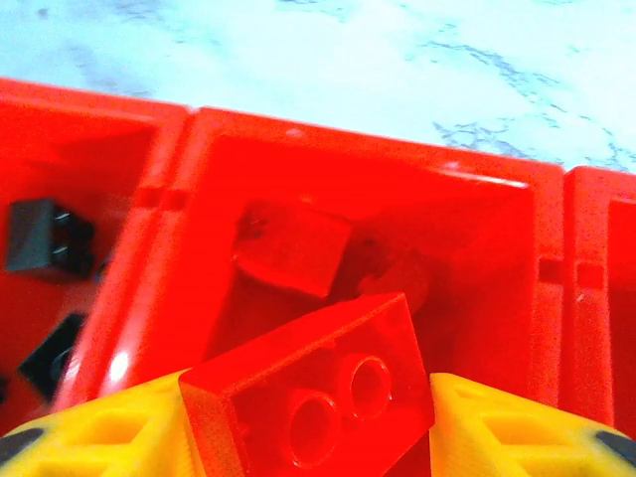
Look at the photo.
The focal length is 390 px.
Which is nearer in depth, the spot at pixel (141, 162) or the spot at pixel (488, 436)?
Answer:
the spot at pixel (488, 436)
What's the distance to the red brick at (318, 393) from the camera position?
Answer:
7.2 centimeters
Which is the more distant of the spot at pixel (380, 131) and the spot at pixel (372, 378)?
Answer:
the spot at pixel (380, 131)
